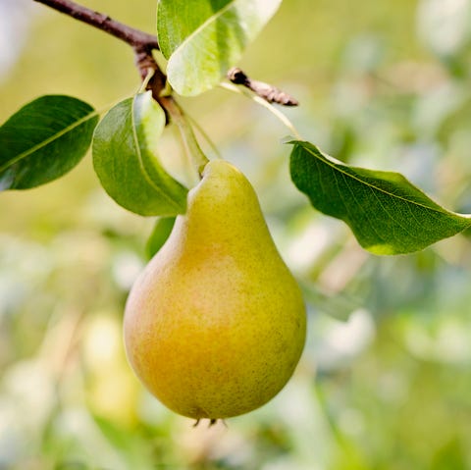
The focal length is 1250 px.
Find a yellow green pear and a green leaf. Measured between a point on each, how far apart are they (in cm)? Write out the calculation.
Yellow green pear: pixel (216, 307), depth ≈ 45.2 cm
Green leaf: pixel (135, 159), depth ≈ 43.9 cm
Difference across the image ≈ 6.0 cm
Depth difference = 45.2 - 43.9 = 1.3 cm
Total distance = √(difference across the image² + depth difference²) = √(6.0² + 1.3²) = 6.1 cm
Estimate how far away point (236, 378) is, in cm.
45.3
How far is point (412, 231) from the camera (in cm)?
46.9
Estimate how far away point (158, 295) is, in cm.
46.1
